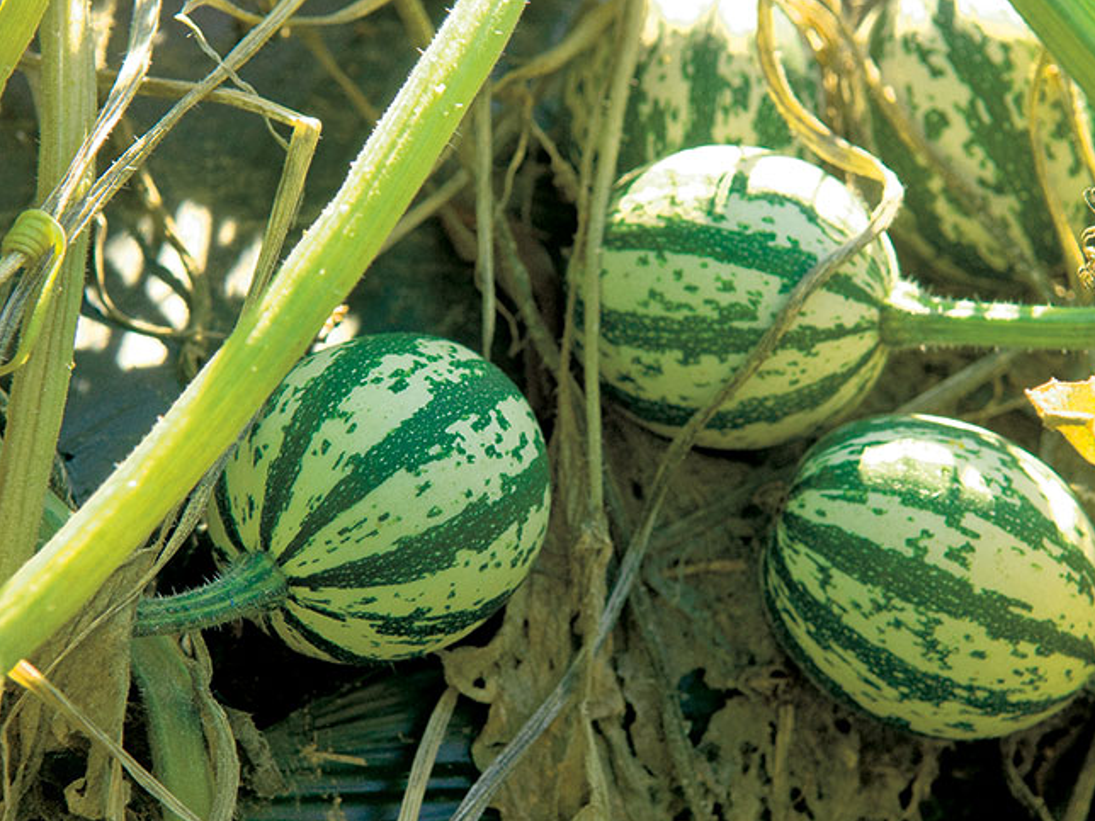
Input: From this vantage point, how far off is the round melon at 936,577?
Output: ~56.4 centimeters
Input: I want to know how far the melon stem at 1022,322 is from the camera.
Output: ~59.0 centimeters
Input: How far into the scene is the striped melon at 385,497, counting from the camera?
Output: ~53.5 centimeters
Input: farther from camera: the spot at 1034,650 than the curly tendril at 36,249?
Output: yep
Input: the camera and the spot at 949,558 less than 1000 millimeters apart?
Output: yep
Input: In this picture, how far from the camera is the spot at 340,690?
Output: ~58.5 centimeters
